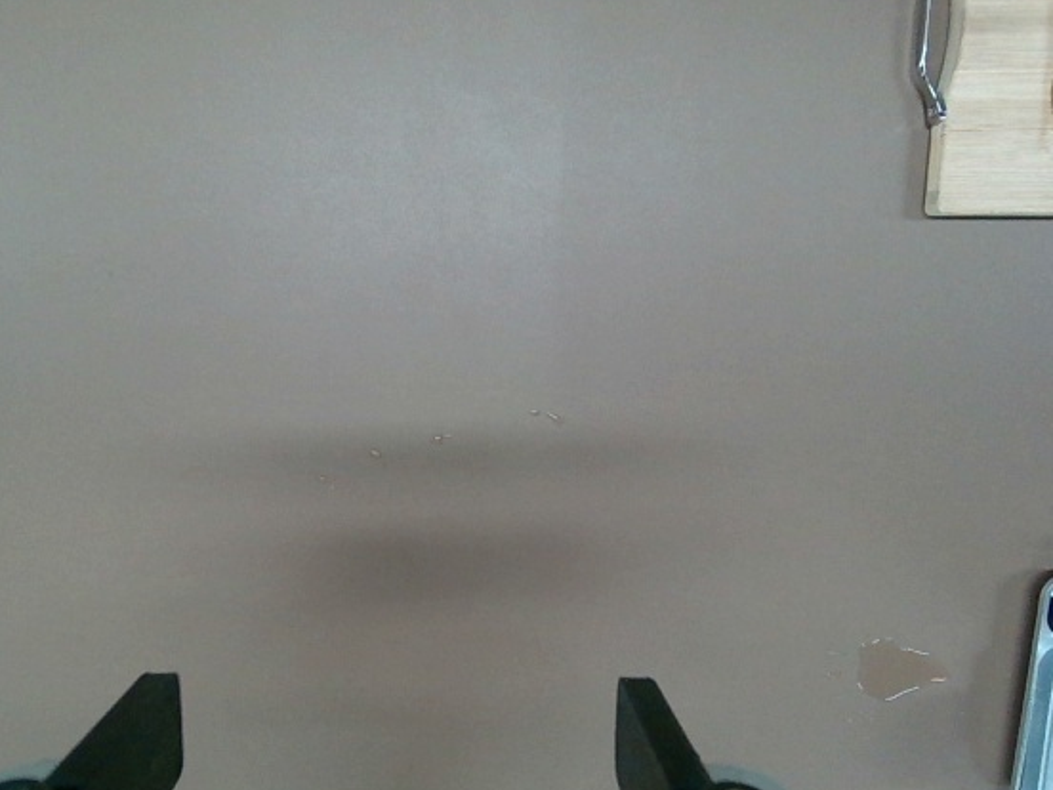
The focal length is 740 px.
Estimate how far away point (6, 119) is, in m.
0.505
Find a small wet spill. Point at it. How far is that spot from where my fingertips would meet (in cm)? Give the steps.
Where the fingertips would meet: at (402, 694), depth ≈ 16.4 cm
Small wet spill: at (893, 672), depth ≈ 56.4 cm
Forward = object depth − fingertip depth = 56.4 − 16.4 = 40.0 cm
Right of the fingertips ≈ 35.3 cm
Down from the fingertips ≈ 13.6 cm
Distance = √(forward² + right² + down²) = √(40.0² + 35.3² + 13.6²) = 55.1 cm
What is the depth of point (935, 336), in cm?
52.1
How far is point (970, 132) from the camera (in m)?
0.488
